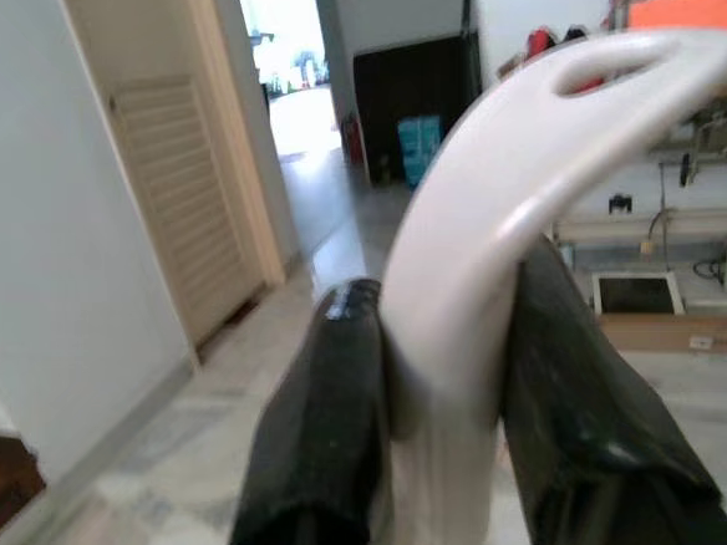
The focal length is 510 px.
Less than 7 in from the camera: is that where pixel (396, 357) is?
Yep.
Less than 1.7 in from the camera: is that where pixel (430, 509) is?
Nope.
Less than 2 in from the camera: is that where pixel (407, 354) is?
Nope.
